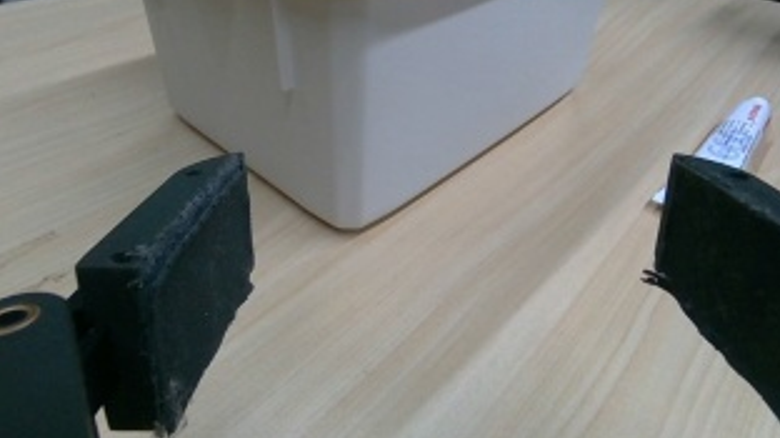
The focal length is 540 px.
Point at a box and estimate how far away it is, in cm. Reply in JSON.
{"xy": [373, 28], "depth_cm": 19.1}
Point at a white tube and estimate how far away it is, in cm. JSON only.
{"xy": [733, 141], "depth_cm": 29.2}
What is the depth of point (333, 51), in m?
0.198
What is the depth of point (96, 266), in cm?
6.4
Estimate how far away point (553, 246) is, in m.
0.246
